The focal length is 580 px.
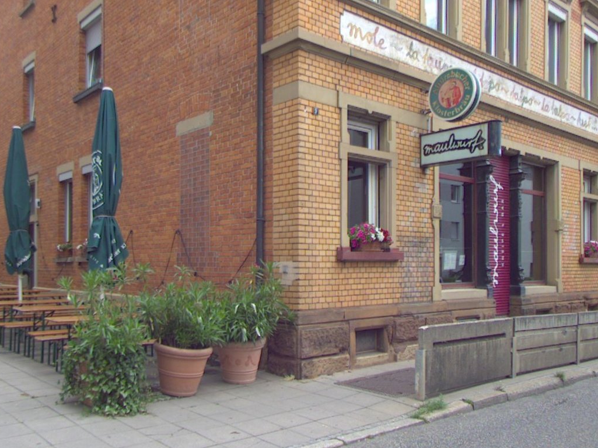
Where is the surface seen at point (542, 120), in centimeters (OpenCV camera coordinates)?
(500, -203, 1261)

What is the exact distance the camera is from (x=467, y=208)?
1148 cm

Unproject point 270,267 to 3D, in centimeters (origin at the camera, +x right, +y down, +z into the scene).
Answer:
(-38, 56, 766)

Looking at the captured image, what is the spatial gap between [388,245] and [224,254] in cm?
254

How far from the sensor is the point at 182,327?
21.7 feet

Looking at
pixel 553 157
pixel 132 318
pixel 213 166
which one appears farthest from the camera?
pixel 553 157

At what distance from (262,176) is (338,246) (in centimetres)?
143

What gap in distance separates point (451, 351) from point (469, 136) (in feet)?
11.6

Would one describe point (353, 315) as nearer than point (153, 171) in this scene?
Yes

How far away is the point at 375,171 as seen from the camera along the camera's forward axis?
9227 mm

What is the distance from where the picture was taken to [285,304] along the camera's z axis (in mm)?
7801

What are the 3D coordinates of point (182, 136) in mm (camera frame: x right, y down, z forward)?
(-1999, -1447, 9858)

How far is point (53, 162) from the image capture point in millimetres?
14216

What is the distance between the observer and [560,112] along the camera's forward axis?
13452 millimetres

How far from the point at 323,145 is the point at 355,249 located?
1.46 metres

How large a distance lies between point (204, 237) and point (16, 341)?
404 centimetres

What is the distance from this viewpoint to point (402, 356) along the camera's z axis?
352 inches

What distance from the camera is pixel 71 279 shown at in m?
5.91

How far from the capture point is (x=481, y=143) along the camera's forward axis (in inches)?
353

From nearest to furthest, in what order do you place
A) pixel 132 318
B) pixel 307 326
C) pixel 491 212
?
pixel 132 318, pixel 307 326, pixel 491 212

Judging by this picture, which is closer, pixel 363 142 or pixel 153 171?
pixel 363 142

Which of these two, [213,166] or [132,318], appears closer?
[132,318]

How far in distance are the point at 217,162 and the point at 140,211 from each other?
2.59 metres
